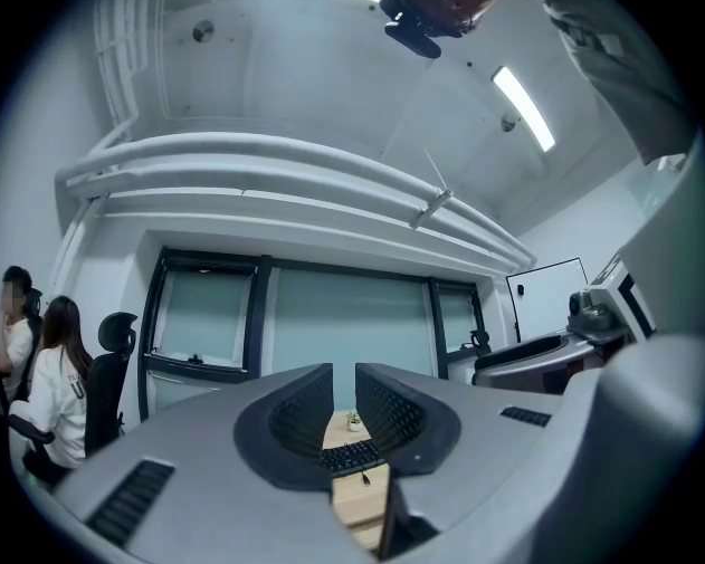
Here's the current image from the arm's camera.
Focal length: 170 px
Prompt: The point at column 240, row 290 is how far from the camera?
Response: 3.7 feet.

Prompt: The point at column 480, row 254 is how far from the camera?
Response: 5.5 feet.

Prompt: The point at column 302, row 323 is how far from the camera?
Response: 4.0 feet.

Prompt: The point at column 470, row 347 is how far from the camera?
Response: 5.5 feet.

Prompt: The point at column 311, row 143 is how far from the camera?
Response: 2.2 feet.

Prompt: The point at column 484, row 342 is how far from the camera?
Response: 4.3 feet.

